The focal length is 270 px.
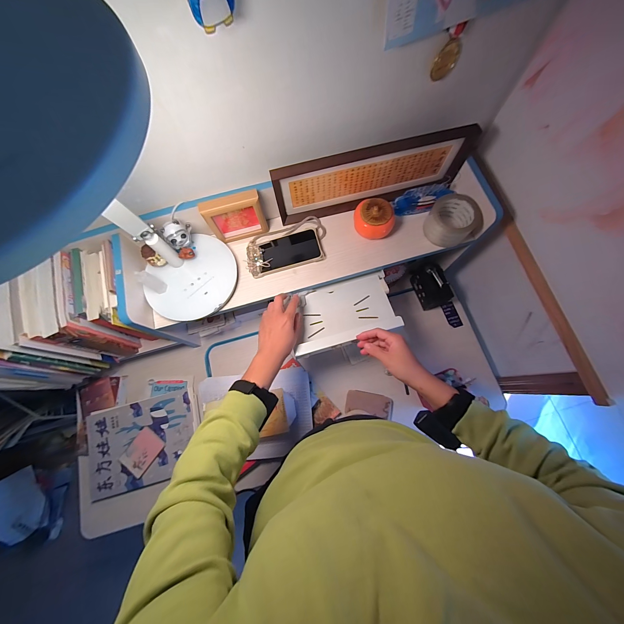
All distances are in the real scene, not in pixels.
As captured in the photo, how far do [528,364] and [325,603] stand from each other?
73.9 cm

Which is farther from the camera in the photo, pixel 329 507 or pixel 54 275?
pixel 54 275

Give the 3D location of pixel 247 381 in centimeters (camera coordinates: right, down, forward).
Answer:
(-10.5, 11.3, 43.1)

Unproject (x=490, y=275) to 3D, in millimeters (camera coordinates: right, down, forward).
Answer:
(480, -100, 714)

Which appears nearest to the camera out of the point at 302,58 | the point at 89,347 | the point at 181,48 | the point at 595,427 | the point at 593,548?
the point at 593,548

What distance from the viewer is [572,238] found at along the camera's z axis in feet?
1.561

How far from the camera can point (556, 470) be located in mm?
344

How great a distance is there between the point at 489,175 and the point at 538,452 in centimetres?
58.0

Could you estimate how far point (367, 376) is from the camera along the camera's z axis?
756 millimetres

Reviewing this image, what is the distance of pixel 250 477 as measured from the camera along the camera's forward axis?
0.673 metres

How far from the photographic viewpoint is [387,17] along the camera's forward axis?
1.130 feet

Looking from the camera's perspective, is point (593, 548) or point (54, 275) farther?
point (54, 275)

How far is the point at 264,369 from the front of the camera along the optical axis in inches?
17.77

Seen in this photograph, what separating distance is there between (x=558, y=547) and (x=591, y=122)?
56.6 centimetres

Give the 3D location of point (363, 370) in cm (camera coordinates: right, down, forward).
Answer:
(14.6, 16.7, 76.0)

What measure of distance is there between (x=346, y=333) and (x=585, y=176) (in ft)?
1.565

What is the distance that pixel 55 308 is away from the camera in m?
0.489

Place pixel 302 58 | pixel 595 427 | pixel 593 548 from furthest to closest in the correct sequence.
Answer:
pixel 595 427 > pixel 302 58 > pixel 593 548

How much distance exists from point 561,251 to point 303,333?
1.714 feet

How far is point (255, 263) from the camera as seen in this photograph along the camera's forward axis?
58.5 cm

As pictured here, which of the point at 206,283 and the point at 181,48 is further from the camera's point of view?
the point at 206,283

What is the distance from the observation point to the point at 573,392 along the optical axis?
579 mm

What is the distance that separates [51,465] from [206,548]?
1.534m
